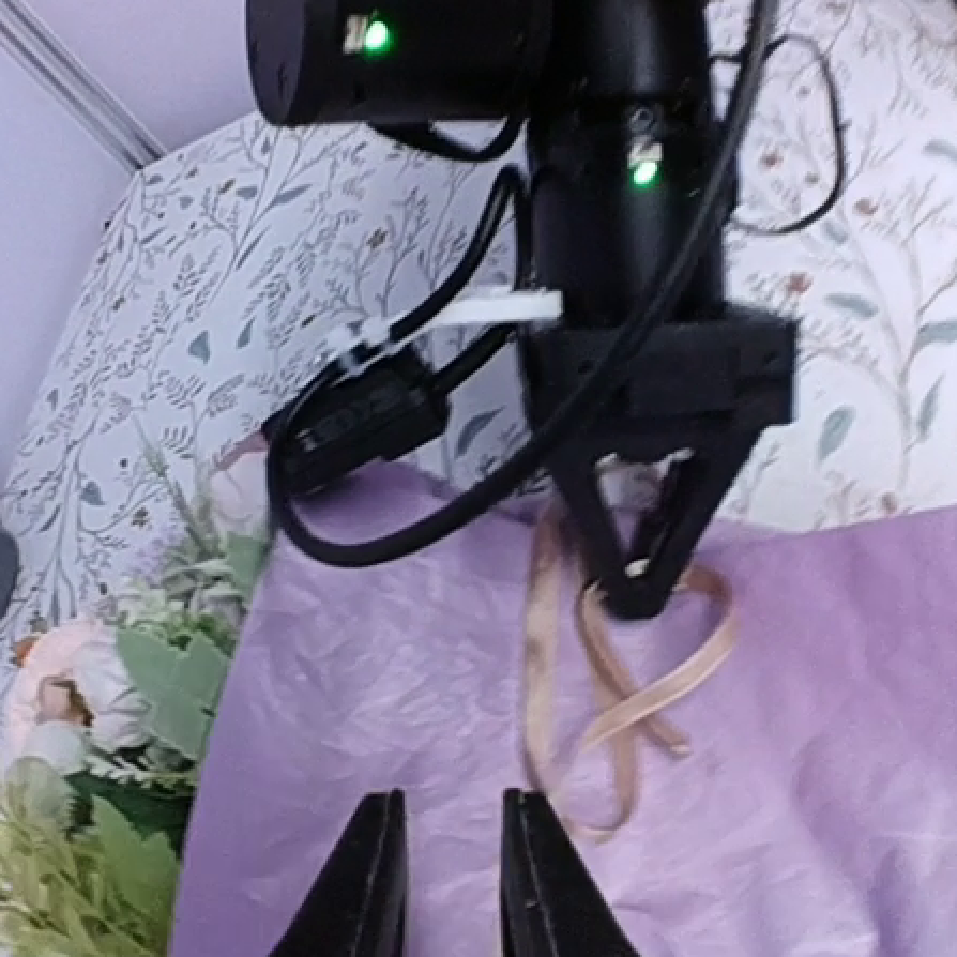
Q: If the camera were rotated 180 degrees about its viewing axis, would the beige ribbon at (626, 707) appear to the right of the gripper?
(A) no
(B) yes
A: A
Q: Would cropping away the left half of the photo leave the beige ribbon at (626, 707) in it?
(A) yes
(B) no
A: A
